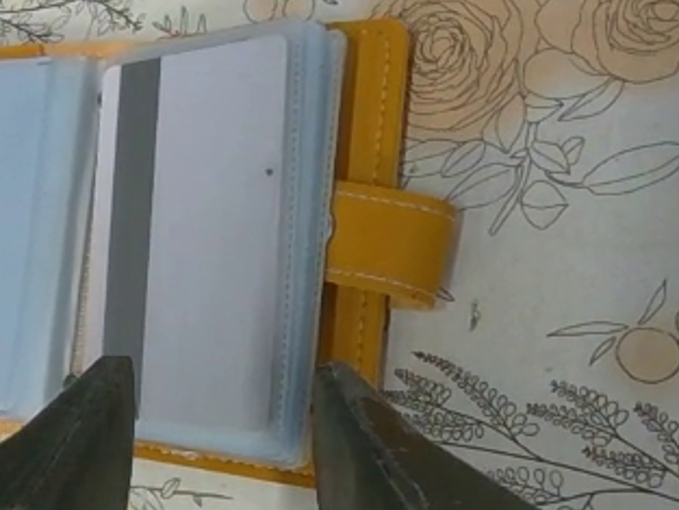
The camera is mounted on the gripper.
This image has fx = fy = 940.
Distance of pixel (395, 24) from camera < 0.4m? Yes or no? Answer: yes
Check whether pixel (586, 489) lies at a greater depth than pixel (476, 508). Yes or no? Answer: yes
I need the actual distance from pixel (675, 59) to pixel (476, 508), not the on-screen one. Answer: 0.132m
